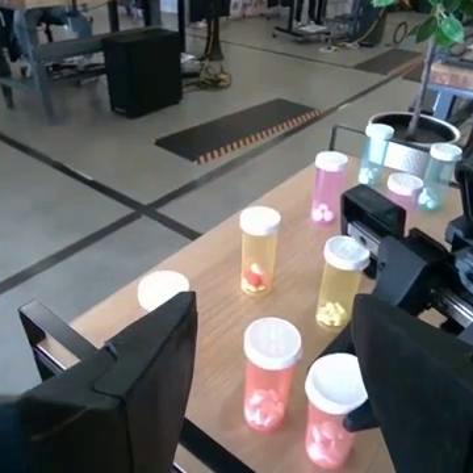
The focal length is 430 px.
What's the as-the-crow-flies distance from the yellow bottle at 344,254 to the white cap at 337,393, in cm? 9.6 cm
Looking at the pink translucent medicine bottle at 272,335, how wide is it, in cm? 2.1 cm
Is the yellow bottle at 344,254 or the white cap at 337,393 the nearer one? the white cap
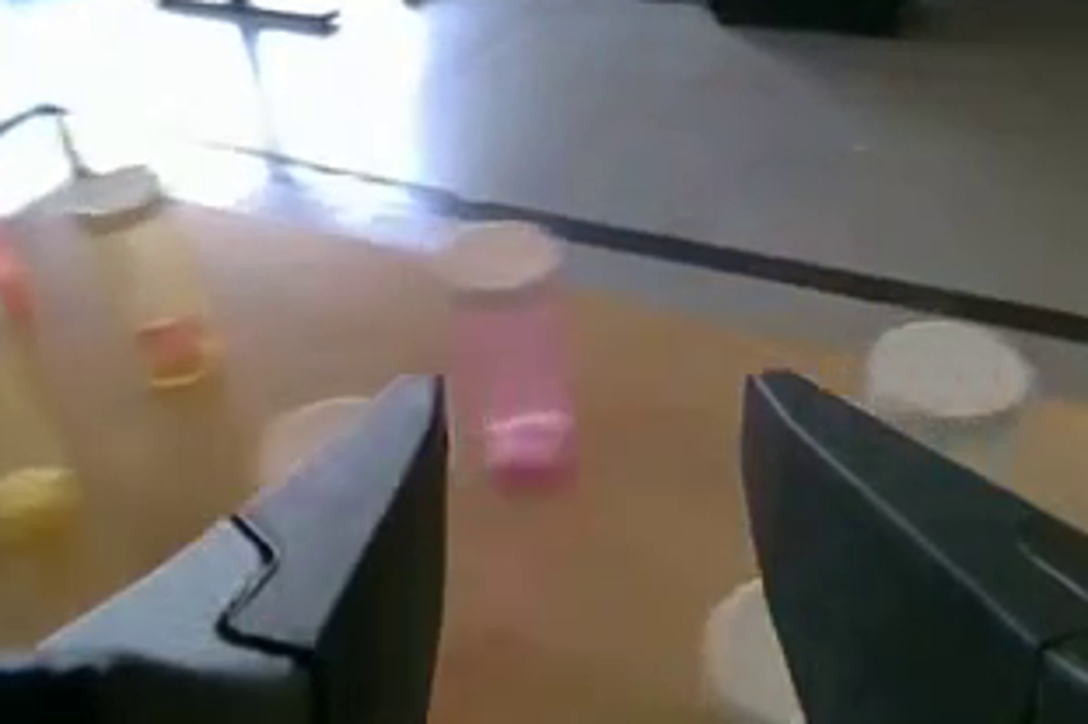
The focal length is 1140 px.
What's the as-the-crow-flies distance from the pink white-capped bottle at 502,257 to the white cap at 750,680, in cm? 11.5 cm
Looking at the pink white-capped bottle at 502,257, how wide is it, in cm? 2.7 cm
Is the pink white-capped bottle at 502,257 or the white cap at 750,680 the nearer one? the white cap
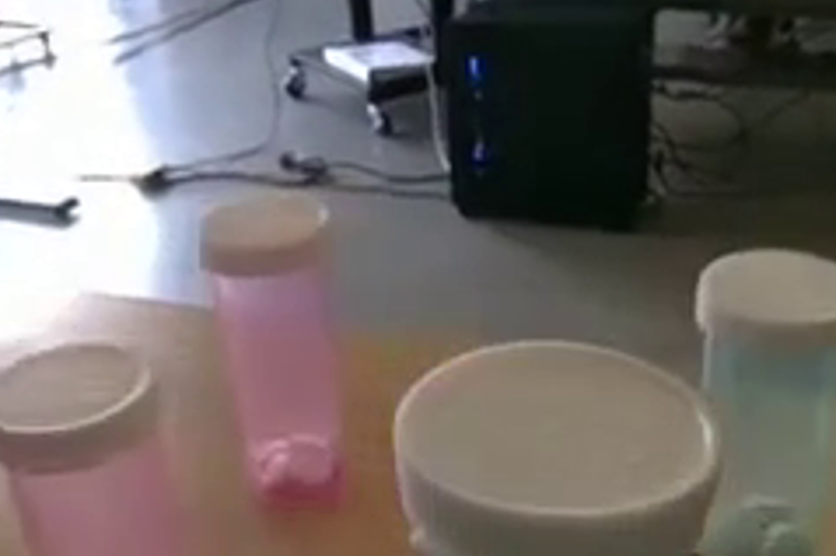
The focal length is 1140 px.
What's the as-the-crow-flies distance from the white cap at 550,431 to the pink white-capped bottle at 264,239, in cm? 12.4 cm
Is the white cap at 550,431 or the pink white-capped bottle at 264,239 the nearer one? the white cap
